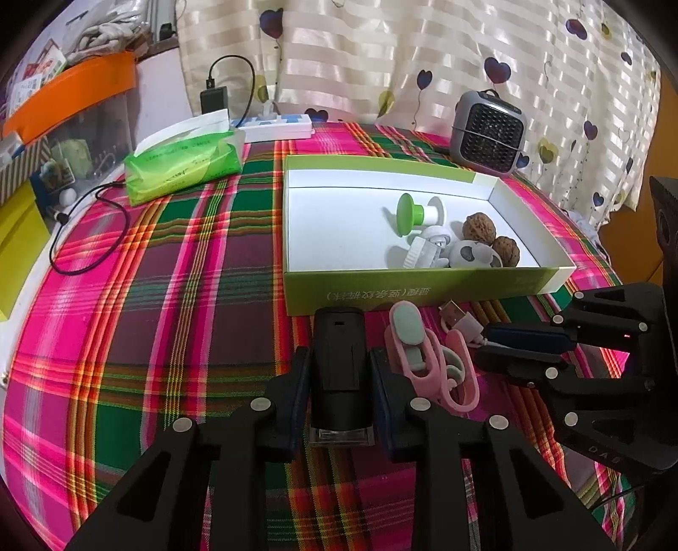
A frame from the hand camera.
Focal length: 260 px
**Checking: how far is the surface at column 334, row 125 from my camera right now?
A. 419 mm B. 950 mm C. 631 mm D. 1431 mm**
A.

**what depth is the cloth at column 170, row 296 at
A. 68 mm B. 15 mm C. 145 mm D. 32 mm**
C.

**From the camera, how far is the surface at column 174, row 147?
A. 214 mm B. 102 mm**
A.

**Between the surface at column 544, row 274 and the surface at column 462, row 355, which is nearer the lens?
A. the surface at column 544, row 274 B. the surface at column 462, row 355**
B.

